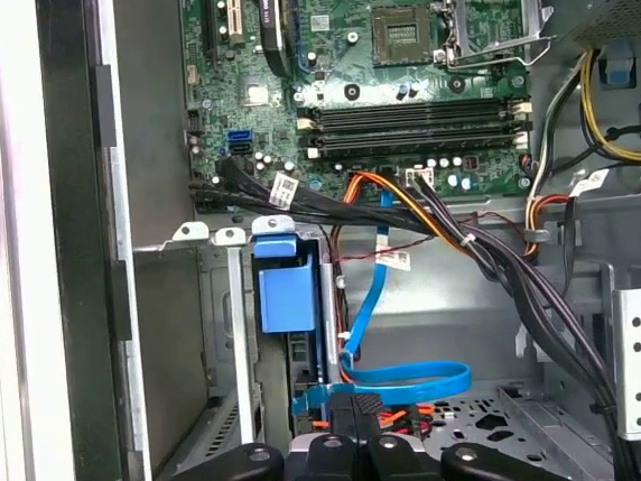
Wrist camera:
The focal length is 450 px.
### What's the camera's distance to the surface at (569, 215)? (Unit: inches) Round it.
10 in

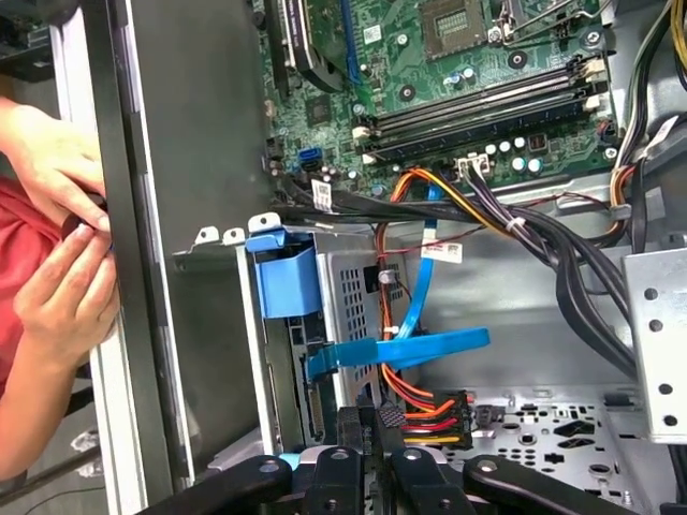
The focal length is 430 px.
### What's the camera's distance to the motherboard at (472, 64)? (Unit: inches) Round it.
11 in

